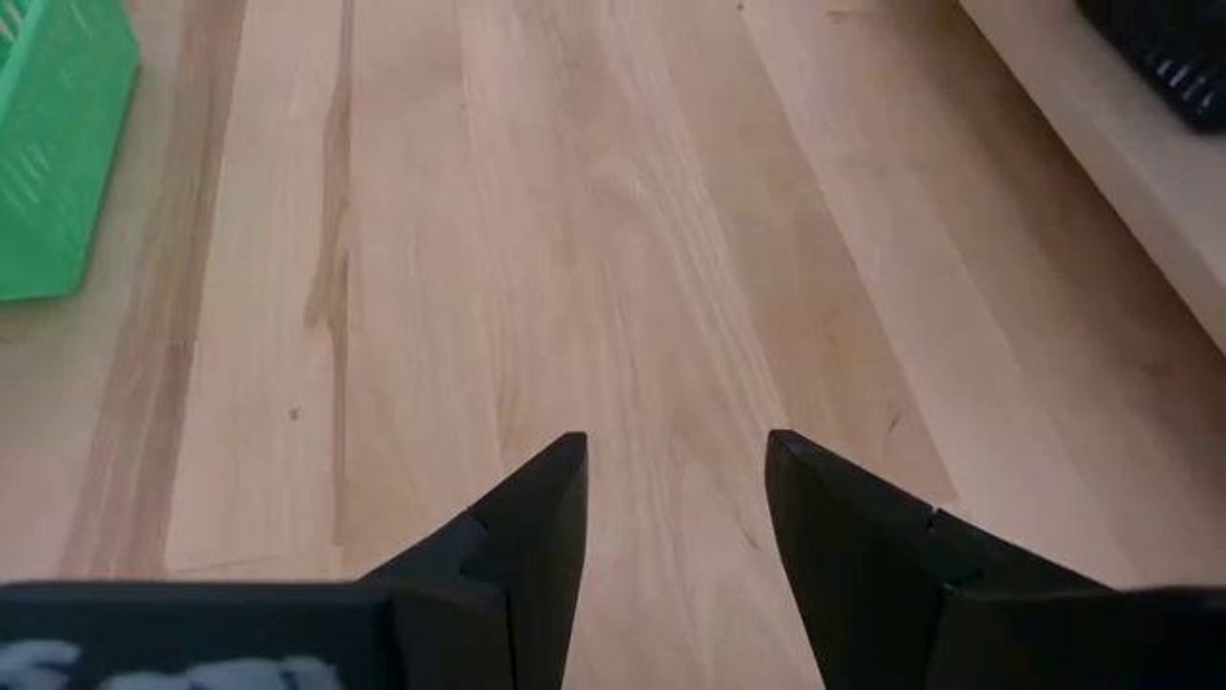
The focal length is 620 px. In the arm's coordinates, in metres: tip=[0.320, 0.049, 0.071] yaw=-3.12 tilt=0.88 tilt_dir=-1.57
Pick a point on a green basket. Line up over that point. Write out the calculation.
Green basket: pixel (69, 54)
Going straight down, the gripper lands at: (643, 554)
Gap right in the image ~ -0.194 m
Gap up in the image ~ 0.151 m
Image right, in the arm's axes = (cos(yaw), sin(yaw)) = (cos(-3.12), sin(-3.12)) = (-1.000, -0.022)
Image up, in the arm's axes = (-sin(yaw), cos(yaw)) = (0.022, -1.000)
Move = gap right * image right + gap up * image up = -0.194 * (-1.000, -0.022) + 0.151 * (0.022, -1.000) = (0.197, -0.147) m
New position = tip + move = (0.320, 0.049) + (0.197, -0.147) = (0.517, -0.098) m
Distance to move = sqrt(0.197**2 + (-0.147)**2) = 0.246 m
Lined up to begin with (within 0.02 m)? 0.246 >= 0.02, so no
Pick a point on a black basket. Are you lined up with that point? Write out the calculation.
Black basket: pixel (1169, 31)
Going straight down, the gripper lands at: (643, 554)
Gap right in the image ~ 0.190 m
Gap up in the image ~ 0.174 m
Image right, in the arm's axes = (cos(yaw), sin(yaw)) = (cos(-3.12), sin(-3.12)) = (-1.000, -0.022)
Image up, in the arm's axes = (-sin(yaw), cos(yaw)) = (0.022, -1.000)
Move = gap right * image right + gap up * image up = 0.190 * (-1.000, -0.022) + 0.174 * (0.022, -1.000) = (-0.186, -0.178) m
New position = tip + move = (0.320, 0.049) + (-0.186, -0.178) = (0.134, -0.129) m
Distance to move = sqrt((-0.186)**2 + (-0.178)**2) = 0.257 m
Lined up (within 0.02 m)? 0.257 >= 0.02, so no
